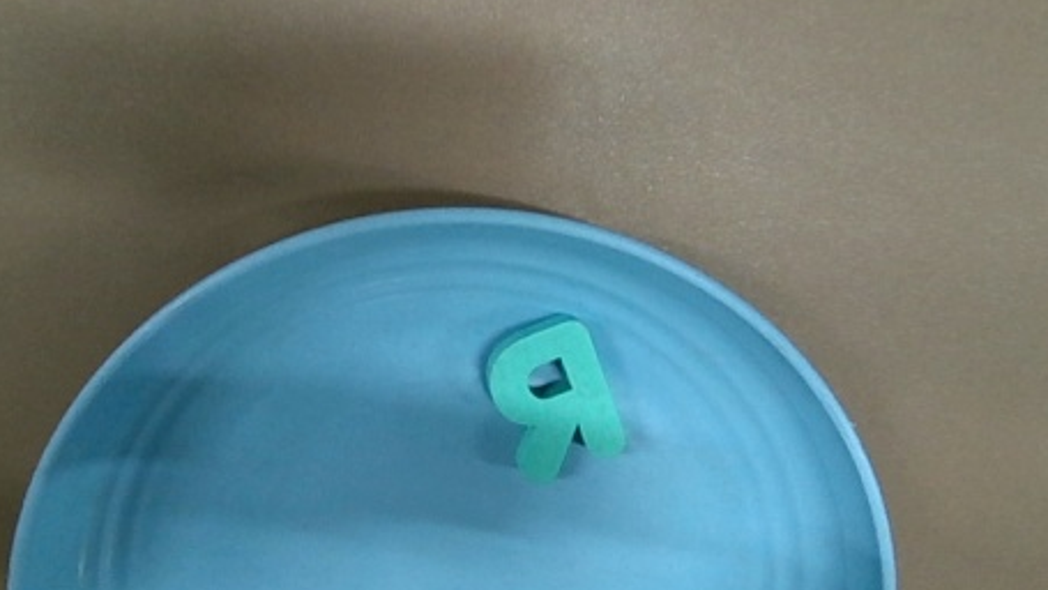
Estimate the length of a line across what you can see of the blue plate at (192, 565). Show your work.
Real size ≈ 18.8 cm
Edge pixels: (14, 535), (890, 535)
Size in pixels = 890 - 14 = 876 px
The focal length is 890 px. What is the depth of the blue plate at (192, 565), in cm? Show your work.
Depth = focal length × real size / size in pixels = 890 × 18.8 / 876 = 19.1 cm
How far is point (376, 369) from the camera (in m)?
0.203
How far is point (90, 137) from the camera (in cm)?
19.5
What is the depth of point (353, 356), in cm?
20.1
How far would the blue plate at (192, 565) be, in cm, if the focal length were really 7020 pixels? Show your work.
Depth = focal length × real size / size in pixels = 7020 × 18.8 / 876 = 150.7 cm
